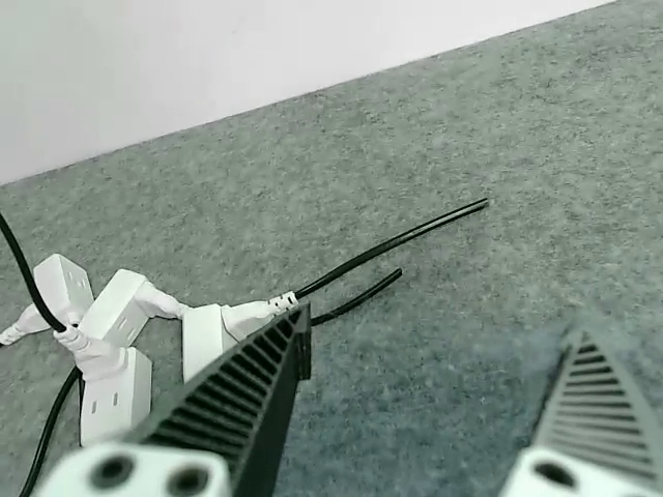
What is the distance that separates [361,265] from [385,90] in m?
0.187

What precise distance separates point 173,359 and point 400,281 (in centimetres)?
13.7

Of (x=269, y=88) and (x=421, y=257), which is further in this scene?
(x=269, y=88)

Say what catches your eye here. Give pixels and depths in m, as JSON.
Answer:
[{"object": "white plug", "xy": [213, 333], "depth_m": 0.233}]

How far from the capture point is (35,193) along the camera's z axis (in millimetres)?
440

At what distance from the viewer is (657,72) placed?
317 millimetres

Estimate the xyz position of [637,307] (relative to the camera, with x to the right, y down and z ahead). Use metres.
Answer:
(0.142, 0.026, 0.216)

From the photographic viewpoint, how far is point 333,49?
40.5 centimetres

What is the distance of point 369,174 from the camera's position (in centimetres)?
32.9

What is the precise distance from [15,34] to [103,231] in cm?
17.3

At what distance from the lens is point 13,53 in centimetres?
38.1

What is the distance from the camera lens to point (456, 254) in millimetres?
264

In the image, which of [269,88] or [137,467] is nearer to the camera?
[137,467]

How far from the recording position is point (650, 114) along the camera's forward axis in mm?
293

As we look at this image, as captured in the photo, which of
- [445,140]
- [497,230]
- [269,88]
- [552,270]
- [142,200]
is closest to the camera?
[552,270]

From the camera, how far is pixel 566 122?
12.20 inches

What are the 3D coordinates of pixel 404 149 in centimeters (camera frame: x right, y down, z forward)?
(5.4, -7.3, 33.6)

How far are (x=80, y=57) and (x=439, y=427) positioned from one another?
395 mm
